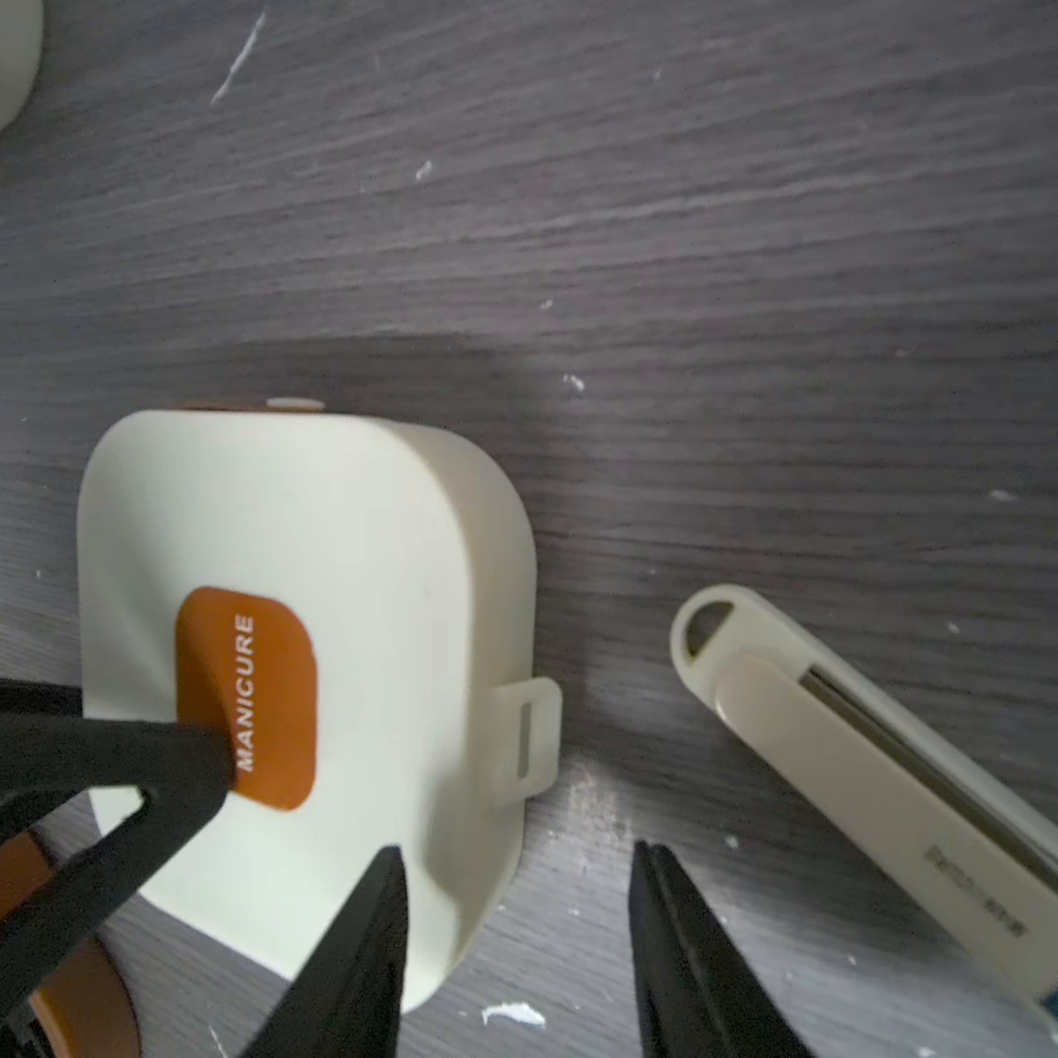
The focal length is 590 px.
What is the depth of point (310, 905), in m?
0.114
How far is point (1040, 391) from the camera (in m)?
0.084
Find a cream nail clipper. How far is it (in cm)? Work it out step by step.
Location: (906, 808)
Opposite edges: (926, 914), (1017, 795)
Size in pixels = sqrt((1017 - 926)^2 + (914 - 795)^2) = 150 px
Physical size: about 2.1 cm
Depth = focal length * physical size / size in pixels = 590 * 2.1 / 150 = 8.3 cm
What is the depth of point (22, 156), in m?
0.178
